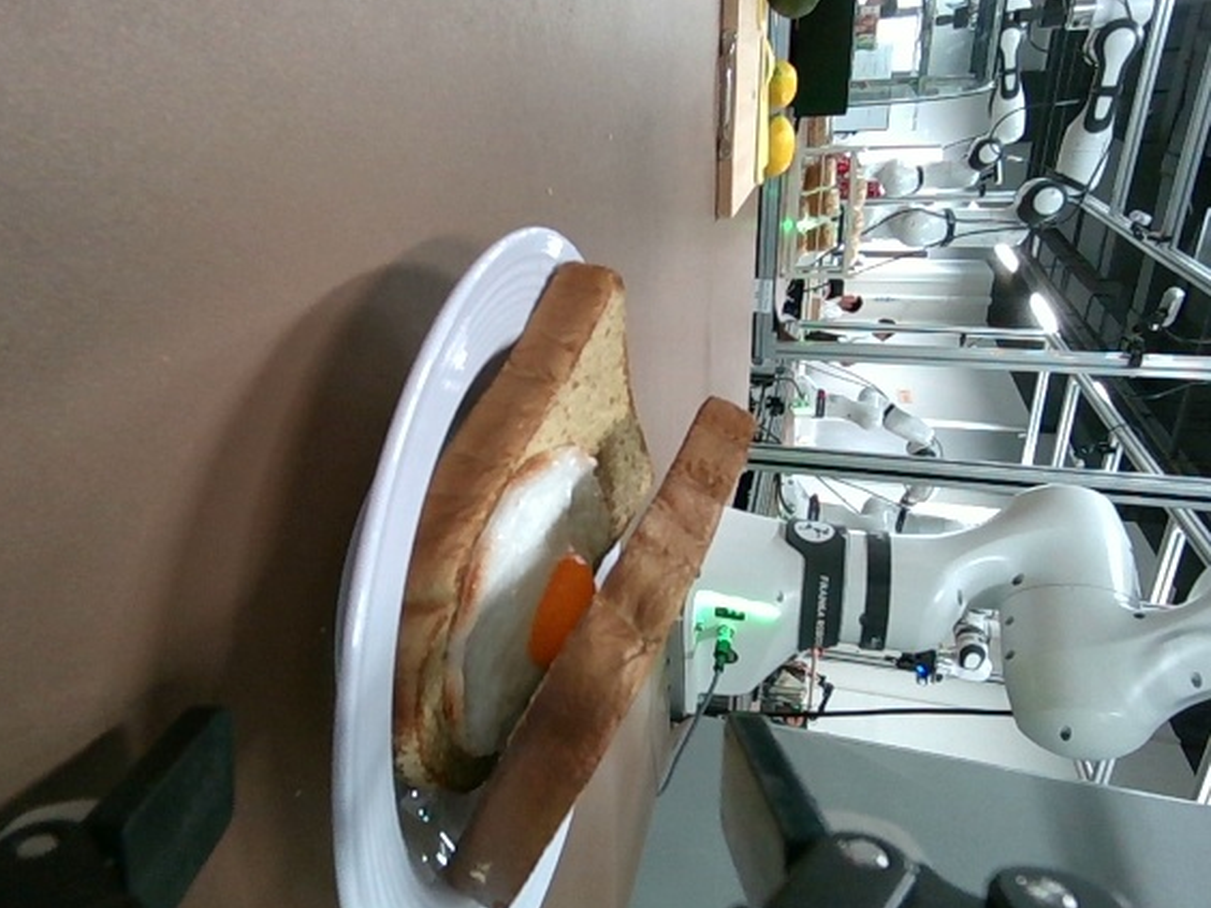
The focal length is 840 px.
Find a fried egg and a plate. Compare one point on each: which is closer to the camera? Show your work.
Fried egg: at (550, 516), depth ≈ 23.3 cm
Plate: at (398, 906), depth ≈ 18.5 cm
Comparison: 18.5 < 23.3
Closer to the camera: plate
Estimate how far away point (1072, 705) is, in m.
0.663
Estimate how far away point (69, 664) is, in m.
0.132
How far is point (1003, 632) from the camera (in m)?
0.750
